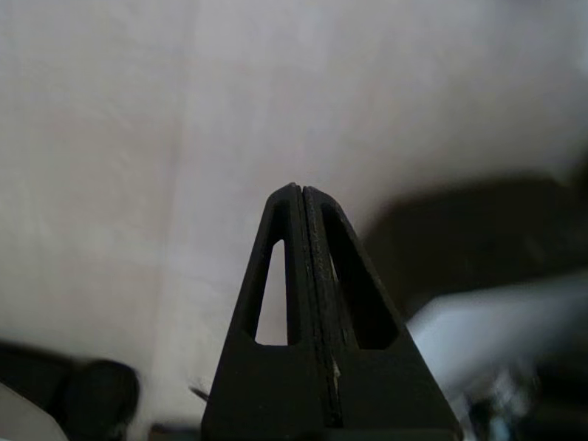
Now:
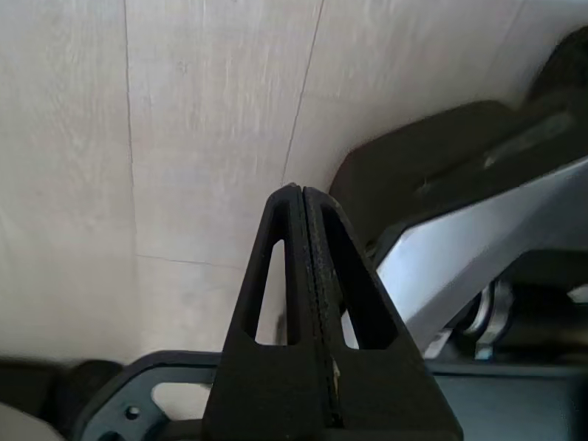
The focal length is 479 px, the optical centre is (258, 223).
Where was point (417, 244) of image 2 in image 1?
[451, 320]
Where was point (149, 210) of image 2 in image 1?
[182, 228]
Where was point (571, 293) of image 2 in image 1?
out of view
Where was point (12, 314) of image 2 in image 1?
[36, 306]
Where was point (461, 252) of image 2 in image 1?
[494, 334]
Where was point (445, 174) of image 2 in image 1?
[489, 254]
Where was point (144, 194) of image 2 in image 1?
[180, 213]
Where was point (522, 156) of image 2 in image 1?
[572, 252]
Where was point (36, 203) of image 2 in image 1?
[74, 207]
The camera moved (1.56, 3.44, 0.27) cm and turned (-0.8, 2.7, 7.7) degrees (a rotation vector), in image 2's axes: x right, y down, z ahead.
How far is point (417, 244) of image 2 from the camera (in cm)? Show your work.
Match in image 1: (451, 320)
Lens distortion: small
Without the rotation = (451, 320) rotated by (0.8, -2.7, -7.7) degrees = (435, 287)
Parallax in y = 287 - 244 = 43 px
Pixels from centre = 287 - 223 = 64 px
Depth = (focal length × move down - pixels from centre × move ahead) / parallax = (479 × 3.44 - 64 × 0.27) / 43 = (1647.76 - 17.28) / 43 = 1630.48 / 43 = 37.9 cm
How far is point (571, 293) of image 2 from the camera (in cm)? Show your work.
Match in image 1: out of view, so can't triangulate
Depth by eye ≈ 43.7 cm
